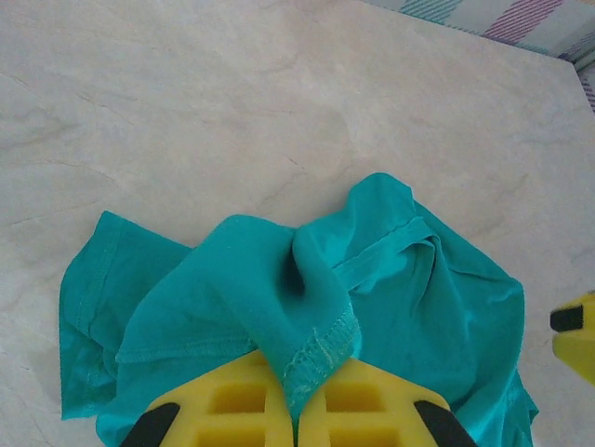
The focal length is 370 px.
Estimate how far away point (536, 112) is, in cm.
56.3
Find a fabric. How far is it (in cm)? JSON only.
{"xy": [375, 283], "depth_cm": 30.3}
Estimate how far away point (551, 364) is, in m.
0.397
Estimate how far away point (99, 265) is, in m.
0.255
